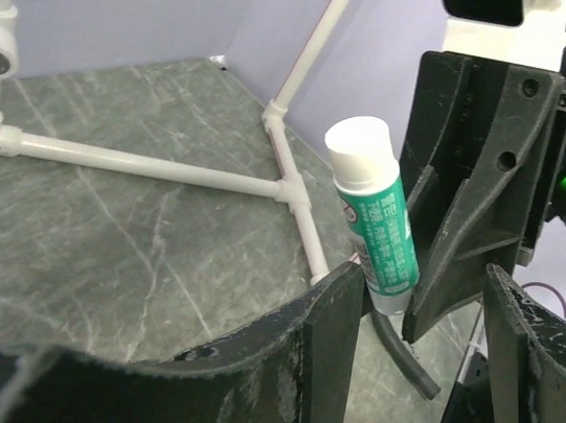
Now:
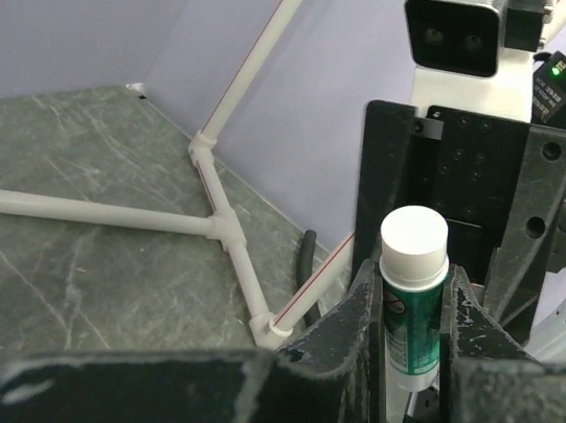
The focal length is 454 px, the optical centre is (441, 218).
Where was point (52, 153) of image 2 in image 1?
[145, 117]
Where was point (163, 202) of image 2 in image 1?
[238, 165]
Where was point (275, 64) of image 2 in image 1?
[343, 34]
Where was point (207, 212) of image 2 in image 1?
[277, 176]
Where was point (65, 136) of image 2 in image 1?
[156, 103]
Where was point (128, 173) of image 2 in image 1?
[208, 138]
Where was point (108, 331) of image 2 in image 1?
[186, 278]
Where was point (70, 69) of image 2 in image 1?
[162, 42]
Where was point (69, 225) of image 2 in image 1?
[157, 182]
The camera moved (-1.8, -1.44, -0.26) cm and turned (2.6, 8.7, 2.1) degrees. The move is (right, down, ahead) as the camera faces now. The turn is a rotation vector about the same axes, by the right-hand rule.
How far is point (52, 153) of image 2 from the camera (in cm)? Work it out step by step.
Same point in image 1: (145, 117)
Lens distortion: too large to triangulate
Depth ≈ 58.7 cm
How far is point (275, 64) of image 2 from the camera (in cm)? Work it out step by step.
Same point in image 1: (343, 34)
Lens distortion: small
Without the rotation = (343, 34) rotated by (-2.6, -8.7, -2.1) degrees = (264, 55)
Disparity in x = 264 − 275 = -11 px
Pixels from centre = 264 − 441 = -177 px
Depth = (focal length × move right − pixels from centre × move ahead) / disparity = (454 × (-1.8) − (-177) × (-0.26)) / (-11) = (-817.2 − 46.02) / (-11) = -863.22 / (-11) = 78.5 cm
